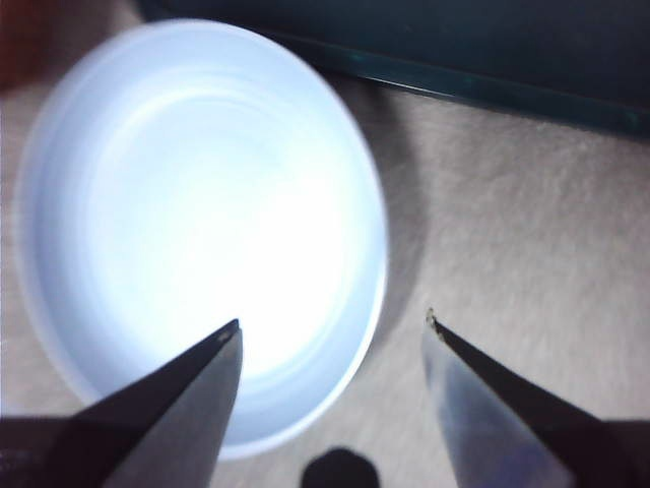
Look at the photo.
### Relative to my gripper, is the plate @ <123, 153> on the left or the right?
left

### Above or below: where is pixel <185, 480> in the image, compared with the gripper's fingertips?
below

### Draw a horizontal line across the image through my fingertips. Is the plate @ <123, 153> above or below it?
above

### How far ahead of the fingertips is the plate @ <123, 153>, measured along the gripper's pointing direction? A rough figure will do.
about 15 cm

